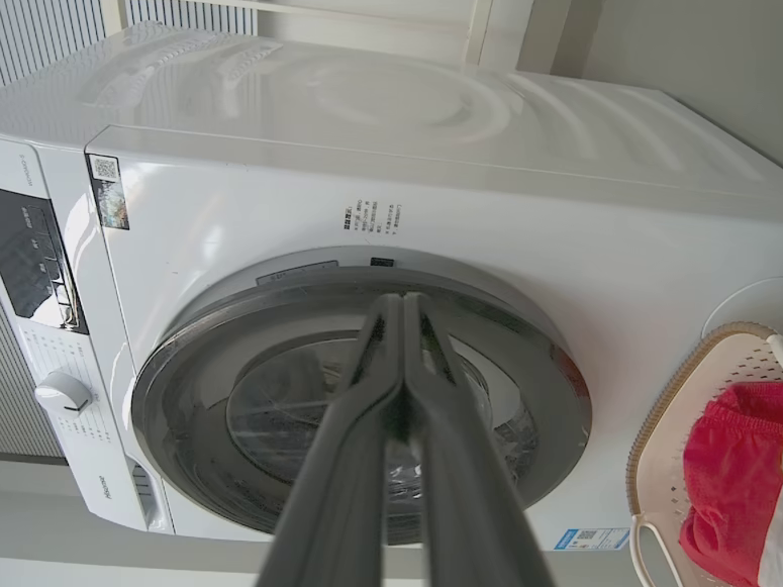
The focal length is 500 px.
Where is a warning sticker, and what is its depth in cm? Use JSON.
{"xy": [372, 217], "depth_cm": 42.5}
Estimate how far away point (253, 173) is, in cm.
41.5
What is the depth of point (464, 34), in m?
1.239
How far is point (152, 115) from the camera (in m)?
0.472
